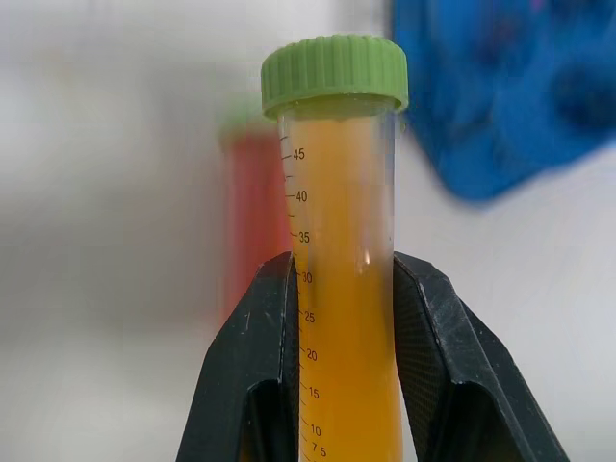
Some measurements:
The estimated depth of the spot at pixel (x=492, y=355) from the camera is 2.4 inches.
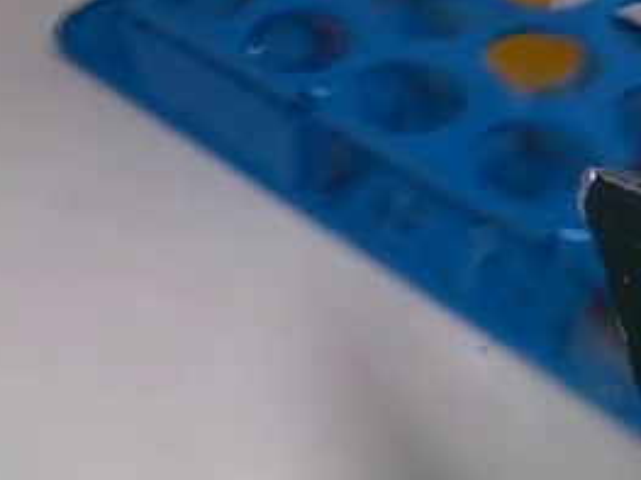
The estimated depth of the spot at pixel (x=135, y=91) from the camera is 11.7 inches.
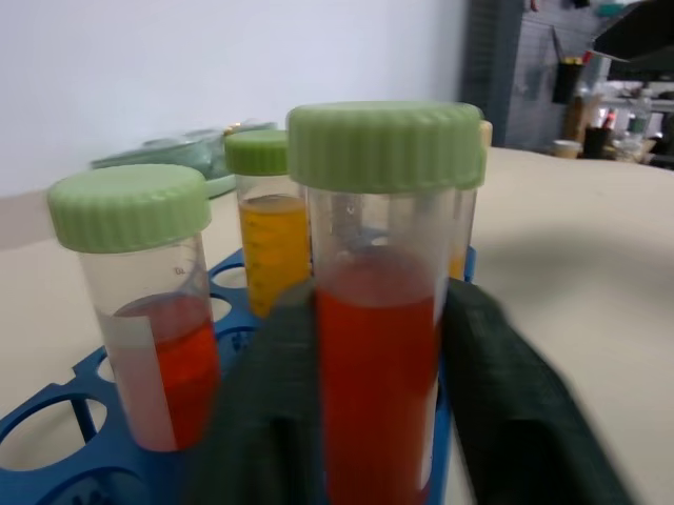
The estimated depth of the spot at pixel (x=194, y=286) from the camera is 4.3 inches.
